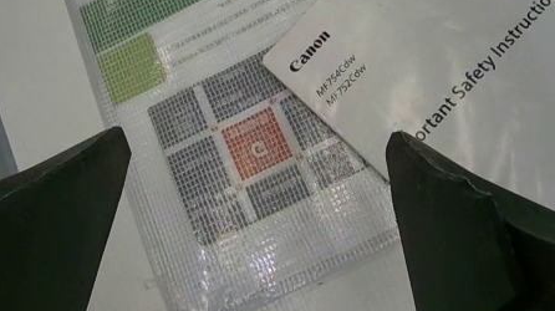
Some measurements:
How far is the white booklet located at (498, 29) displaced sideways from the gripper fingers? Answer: Right by 0.126 m
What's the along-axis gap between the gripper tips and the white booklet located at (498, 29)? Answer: 0.112 m
